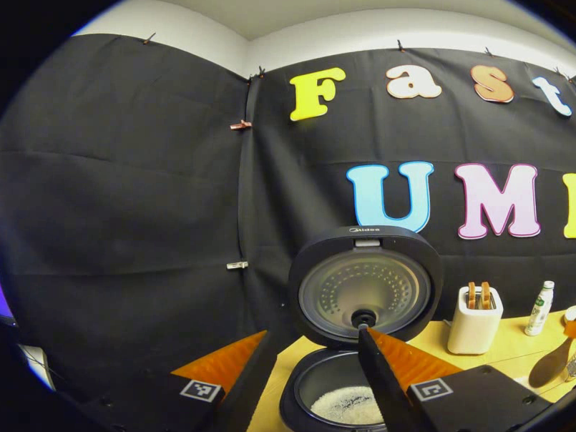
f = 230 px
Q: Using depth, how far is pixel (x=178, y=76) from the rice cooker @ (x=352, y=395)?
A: Approximately 1.309 m.
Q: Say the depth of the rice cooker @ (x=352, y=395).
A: Approximately 0.282 m.
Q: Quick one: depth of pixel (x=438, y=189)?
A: Approximately 0.675 m.
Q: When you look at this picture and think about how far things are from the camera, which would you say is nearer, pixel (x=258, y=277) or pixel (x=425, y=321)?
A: Pixel (x=425, y=321).
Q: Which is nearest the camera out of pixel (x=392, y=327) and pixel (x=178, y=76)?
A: Pixel (x=392, y=327).
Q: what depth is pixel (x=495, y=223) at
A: Approximately 0.551 m.
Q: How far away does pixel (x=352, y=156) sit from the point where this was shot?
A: Approximately 0.845 m.
